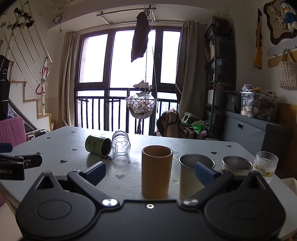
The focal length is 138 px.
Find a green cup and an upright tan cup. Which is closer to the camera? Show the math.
Green cup: pixel (97, 145), depth ≈ 48.1 cm
Upright tan cup: pixel (156, 171), depth ≈ 28.6 cm
Comparison: 28.6 < 48.1
Answer: upright tan cup
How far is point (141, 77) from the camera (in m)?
2.223
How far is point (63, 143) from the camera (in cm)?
58.6
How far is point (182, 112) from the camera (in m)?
2.036
